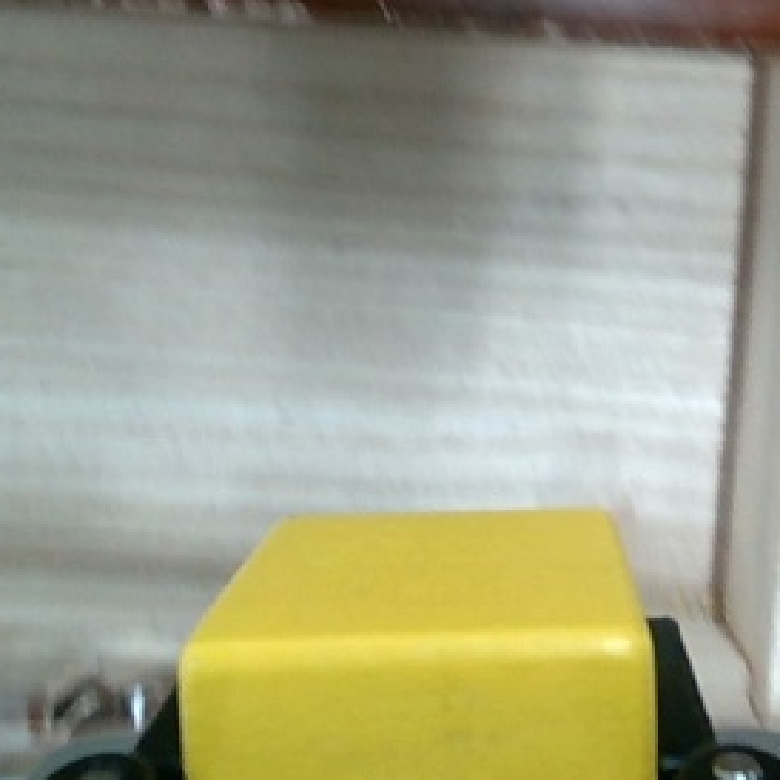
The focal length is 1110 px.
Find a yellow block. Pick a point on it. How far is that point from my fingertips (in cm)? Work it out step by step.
Where the fingertips would meet: pixel (444, 670), depth ≈ 16.4 cm
Yellow block: pixel (417, 693), depth ≈ 11.9 cm
Forward = object depth - fingertip depth = 11.9 - 16.4 = -4.5 cm
Right of the fingertips ≈ 0.0 cm
Down from the fingertips ≈ -1.4 cm
Distance = √(forward² + right² + down²) = √((-4.5)² + 0.0² + (-1.4)²) = 4.7 cm
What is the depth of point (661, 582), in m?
0.317
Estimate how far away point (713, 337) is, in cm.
31.5
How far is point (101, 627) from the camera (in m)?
0.283
